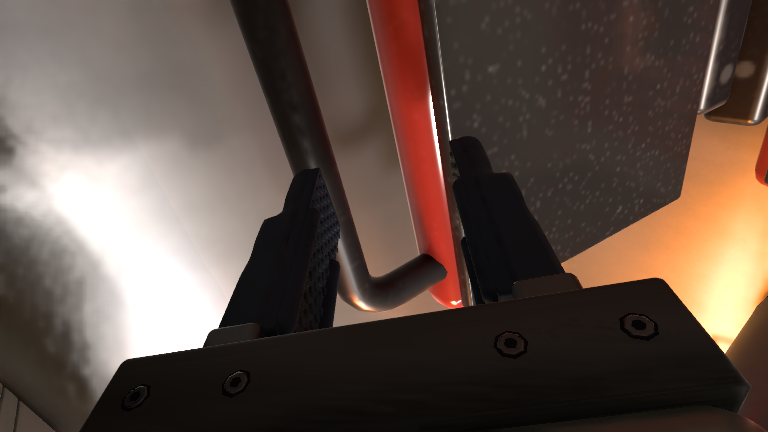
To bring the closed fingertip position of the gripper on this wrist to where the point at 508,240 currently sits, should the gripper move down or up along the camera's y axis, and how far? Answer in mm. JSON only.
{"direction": "down", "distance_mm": 17}

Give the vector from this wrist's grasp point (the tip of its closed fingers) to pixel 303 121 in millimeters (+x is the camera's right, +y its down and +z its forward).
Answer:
(-37, -29, 20)

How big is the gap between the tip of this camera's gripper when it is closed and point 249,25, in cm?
8.1

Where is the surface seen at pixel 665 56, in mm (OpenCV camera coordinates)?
(171, -97, 246)

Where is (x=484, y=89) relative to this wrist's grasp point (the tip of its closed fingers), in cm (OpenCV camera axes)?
(4.7, -5.1, 4.5)

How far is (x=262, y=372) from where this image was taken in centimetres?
6.5

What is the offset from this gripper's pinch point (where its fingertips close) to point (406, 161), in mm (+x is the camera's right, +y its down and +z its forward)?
(10, -19, 74)

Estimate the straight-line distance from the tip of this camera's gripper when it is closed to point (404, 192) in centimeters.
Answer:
27.2

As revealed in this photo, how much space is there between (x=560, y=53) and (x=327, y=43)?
186 millimetres

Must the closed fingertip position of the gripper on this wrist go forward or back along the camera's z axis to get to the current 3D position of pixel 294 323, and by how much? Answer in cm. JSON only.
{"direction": "back", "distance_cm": 6.3}

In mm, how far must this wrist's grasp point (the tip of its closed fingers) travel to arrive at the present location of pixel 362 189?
240

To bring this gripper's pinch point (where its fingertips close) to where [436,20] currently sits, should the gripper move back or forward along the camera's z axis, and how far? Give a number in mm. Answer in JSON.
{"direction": "forward", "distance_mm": 21}

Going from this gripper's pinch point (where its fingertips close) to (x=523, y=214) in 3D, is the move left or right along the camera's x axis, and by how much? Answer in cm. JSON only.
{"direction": "right", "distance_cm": 3.1}

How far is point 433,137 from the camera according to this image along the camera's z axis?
0.688 ft

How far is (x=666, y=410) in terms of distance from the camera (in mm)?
49

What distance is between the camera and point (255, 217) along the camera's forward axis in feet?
1.106

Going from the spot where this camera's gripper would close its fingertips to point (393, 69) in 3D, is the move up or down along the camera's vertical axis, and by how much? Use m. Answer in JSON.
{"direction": "up", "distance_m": 0.061}

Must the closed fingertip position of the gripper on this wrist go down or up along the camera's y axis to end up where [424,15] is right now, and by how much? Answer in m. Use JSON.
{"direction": "up", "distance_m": 0.075}

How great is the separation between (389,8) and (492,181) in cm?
11.1
